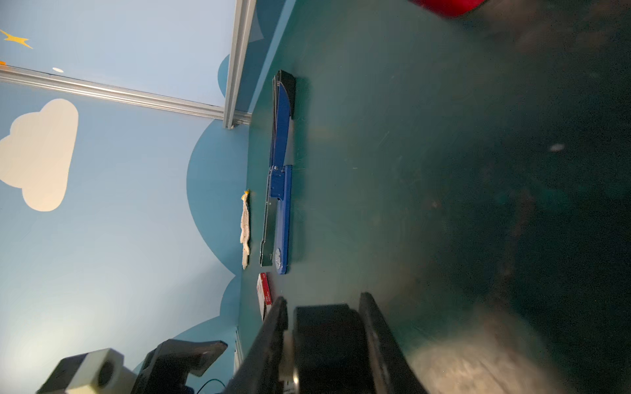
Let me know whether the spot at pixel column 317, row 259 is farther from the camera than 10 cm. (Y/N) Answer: Y
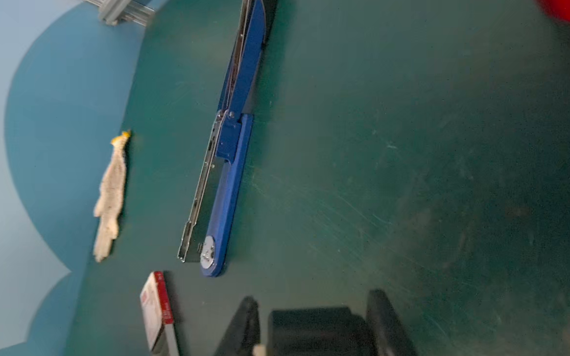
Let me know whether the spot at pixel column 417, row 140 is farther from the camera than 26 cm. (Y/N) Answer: N
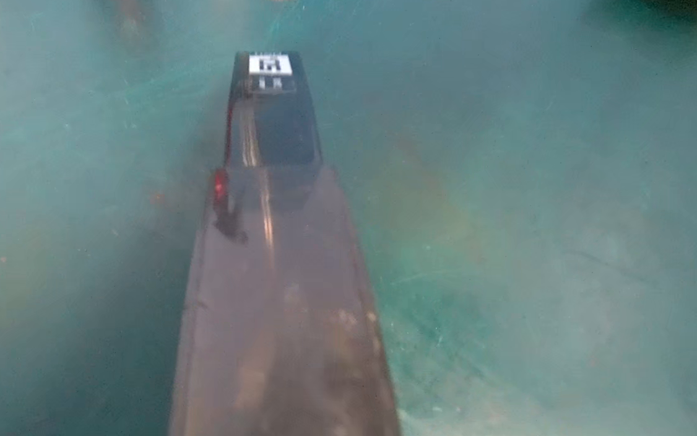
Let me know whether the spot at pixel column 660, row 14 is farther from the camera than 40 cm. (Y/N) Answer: N
